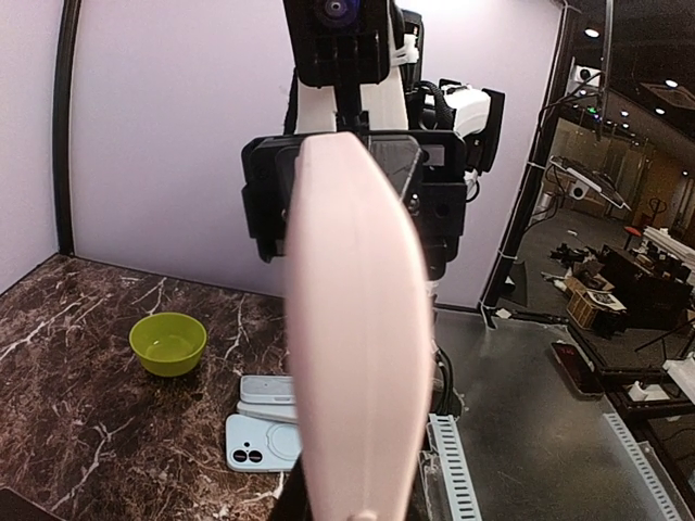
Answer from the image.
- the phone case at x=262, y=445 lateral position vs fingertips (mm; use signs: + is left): 93
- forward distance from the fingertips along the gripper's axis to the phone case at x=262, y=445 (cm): 21.1
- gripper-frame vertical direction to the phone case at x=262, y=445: down
